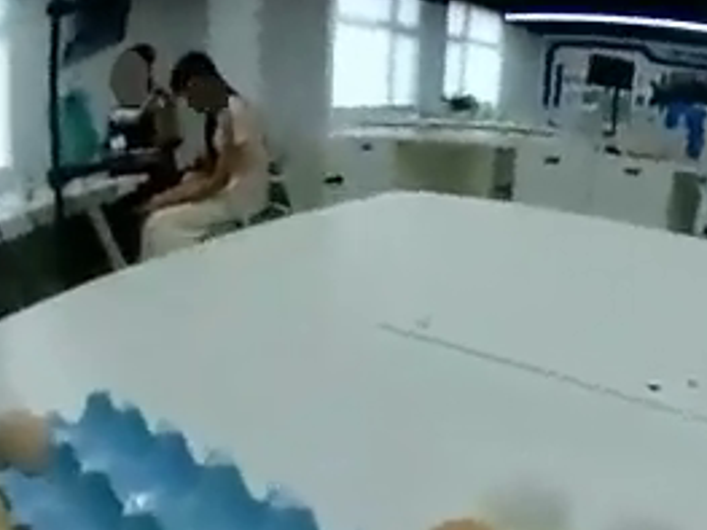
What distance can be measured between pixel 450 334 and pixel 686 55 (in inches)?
261.21

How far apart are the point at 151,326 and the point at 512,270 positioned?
396mm

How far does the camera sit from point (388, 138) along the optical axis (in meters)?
3.214

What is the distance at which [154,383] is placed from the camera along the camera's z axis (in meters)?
0.411

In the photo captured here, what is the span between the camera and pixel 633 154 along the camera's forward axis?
232.4 cm

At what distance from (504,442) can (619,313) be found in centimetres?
26.0

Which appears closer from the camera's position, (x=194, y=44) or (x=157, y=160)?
(x=157, y=160)

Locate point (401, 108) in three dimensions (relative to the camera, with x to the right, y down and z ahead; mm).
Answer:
(450, -1734, 6108)

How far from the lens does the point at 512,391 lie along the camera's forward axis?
0.356 metres

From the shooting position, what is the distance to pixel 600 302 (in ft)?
1.698

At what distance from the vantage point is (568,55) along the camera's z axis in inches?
241.93

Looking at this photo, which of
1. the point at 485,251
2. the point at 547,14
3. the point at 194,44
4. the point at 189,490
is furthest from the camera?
the point at 547,14

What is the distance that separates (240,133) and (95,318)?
175.0cm

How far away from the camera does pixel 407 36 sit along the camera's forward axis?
594.7 cm

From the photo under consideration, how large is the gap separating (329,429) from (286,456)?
0.035 m

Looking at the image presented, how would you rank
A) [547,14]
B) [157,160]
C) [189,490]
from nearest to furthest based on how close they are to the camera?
[189,490] → [157,160] → [547,14]

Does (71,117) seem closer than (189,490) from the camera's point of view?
No

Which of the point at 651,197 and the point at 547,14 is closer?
the point at 651,197

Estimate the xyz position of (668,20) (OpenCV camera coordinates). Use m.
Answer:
(3.147, -2.948, 5.183)

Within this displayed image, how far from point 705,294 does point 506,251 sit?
0.259 meters

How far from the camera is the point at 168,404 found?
378 millimetres

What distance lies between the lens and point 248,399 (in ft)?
1.227

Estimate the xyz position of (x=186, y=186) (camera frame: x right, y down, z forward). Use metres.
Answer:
(-0.709, -0.350, 2.310)
